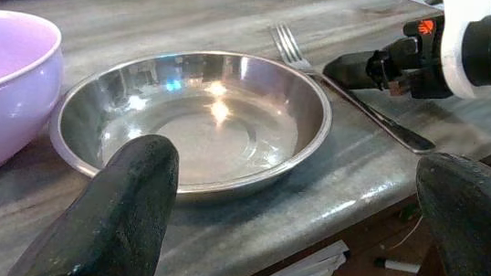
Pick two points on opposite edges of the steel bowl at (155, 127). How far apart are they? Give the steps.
True size ≈ 15.1 cm
Edges: (50, 127), (329, 127)
Size in pixels = 329 - 50 = 279 px
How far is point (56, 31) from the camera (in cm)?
21.8
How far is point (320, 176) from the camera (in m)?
0.218
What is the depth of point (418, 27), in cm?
25.9
